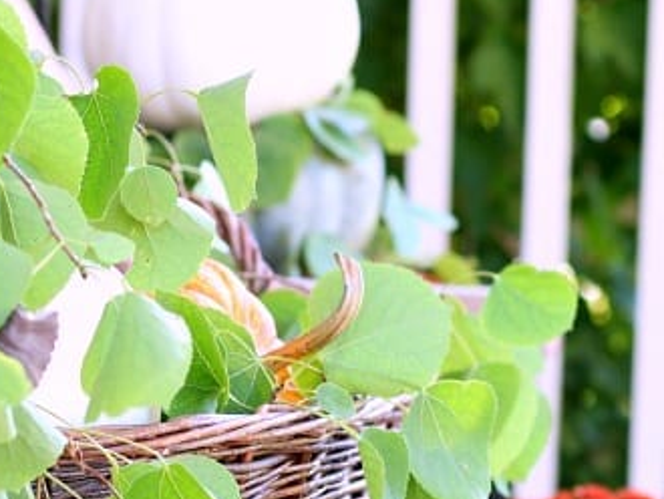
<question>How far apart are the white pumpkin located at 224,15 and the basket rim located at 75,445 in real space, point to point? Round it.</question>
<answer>1.1 m</answer>
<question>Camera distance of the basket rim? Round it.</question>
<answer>1.7 m</answer>
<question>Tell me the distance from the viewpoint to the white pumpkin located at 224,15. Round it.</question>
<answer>2.8 m</answer>
